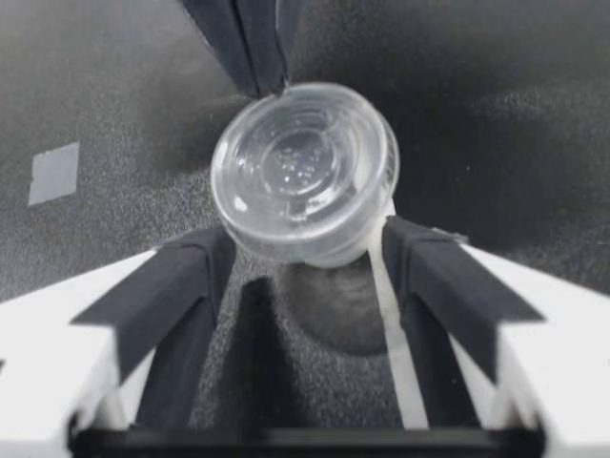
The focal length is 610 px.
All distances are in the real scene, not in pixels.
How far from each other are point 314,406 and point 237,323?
0.093 ft

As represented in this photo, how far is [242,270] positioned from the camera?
0.154 metres

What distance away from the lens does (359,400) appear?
13.1cm

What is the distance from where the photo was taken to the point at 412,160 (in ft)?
0.511

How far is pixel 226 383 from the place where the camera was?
0.141 m

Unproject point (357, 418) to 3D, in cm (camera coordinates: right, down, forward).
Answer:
(1.2, 3.8, 12.9)

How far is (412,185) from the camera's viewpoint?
152mm

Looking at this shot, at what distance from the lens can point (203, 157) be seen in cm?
17.1

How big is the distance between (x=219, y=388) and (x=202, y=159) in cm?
6.5

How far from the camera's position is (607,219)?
13.5cm

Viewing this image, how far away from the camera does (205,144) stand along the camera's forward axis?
0.568 ft

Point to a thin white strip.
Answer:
(391,334)

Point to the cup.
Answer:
[303,172]

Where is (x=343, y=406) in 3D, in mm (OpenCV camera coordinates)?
(9, 37, 131)
